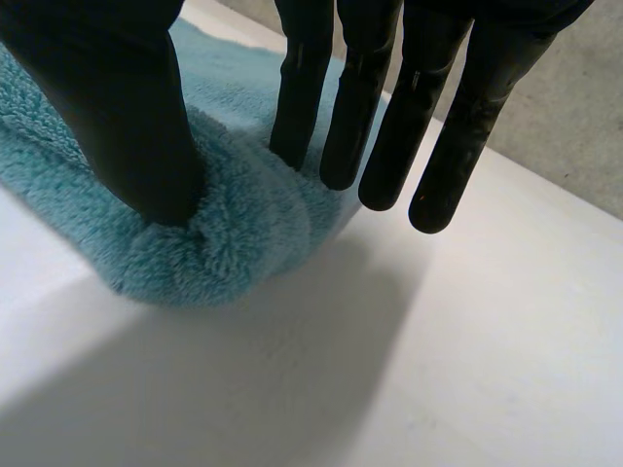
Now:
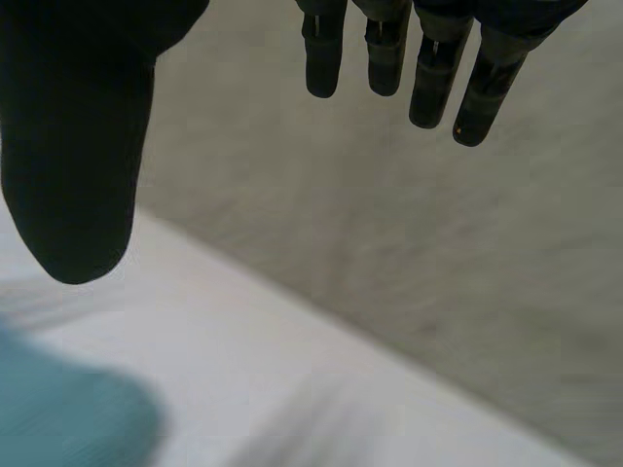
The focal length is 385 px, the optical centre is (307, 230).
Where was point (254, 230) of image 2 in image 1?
out of view
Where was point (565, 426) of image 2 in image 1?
[591, 177]
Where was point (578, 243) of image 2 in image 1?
out of view
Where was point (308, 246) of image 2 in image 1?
out of view
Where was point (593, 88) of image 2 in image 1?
out of view
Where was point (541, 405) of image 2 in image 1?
[572, 157]
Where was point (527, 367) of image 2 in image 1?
[566, 117]
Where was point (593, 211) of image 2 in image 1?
out of view
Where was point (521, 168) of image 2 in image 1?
out of view
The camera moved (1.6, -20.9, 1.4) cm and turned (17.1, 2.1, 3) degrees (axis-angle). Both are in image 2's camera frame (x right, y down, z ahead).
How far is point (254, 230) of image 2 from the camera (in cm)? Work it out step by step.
Match in image 1: out of view, so can't triangulate
Estimated depth ≈ 71.8 cm
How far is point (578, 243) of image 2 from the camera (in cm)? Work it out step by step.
Match in image 1: out of view, so can't triangulate
Estimated depth ≈ 50.8 cm
